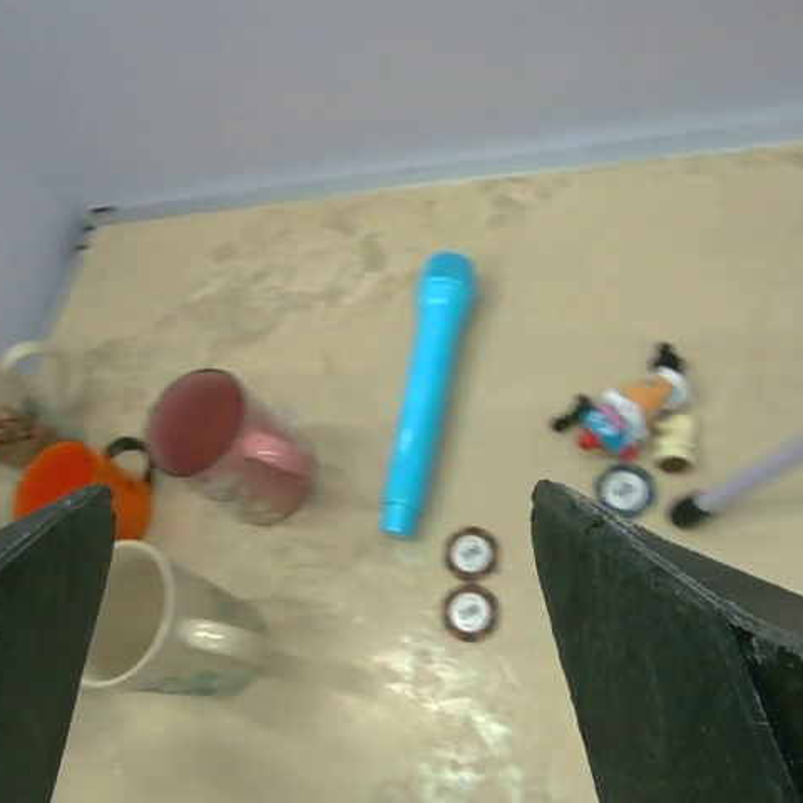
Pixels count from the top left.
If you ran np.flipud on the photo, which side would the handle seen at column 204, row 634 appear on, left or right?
left
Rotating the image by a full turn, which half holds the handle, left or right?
left
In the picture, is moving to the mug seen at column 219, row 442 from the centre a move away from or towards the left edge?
towards
